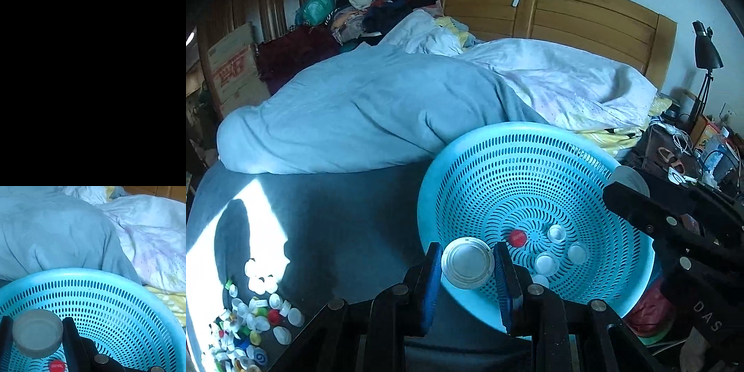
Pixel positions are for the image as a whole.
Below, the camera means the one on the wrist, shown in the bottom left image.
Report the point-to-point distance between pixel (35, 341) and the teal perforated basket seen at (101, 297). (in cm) That's roughly 31.1 centimetres.
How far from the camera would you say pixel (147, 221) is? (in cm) It's about 68.0 centimetres away.
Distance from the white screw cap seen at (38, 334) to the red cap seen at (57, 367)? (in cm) Close to 25.0 centimetres.
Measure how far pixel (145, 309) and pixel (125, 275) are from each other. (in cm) That's roughly 10.4 centimetres.
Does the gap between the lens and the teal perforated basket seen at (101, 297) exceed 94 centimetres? no
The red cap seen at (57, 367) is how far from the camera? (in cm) Its depth is about 31.9 centimetres.
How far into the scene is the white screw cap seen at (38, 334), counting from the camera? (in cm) Maybe 10.5 centimetres.
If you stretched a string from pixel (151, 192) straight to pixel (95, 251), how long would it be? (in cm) Approximately 83.8 centimetres.
